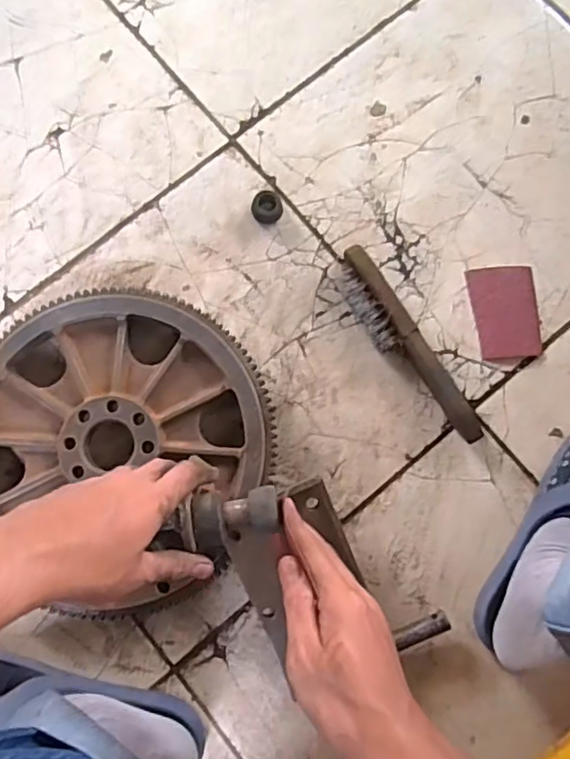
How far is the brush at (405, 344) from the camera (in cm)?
64.1
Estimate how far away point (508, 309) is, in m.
0.657
